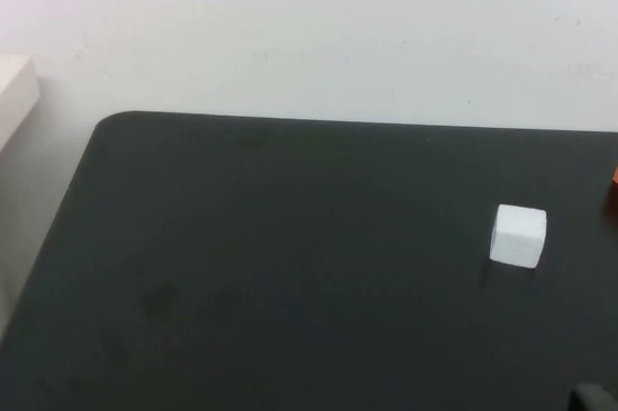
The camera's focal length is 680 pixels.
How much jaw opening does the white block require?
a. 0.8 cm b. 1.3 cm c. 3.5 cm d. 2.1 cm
c.

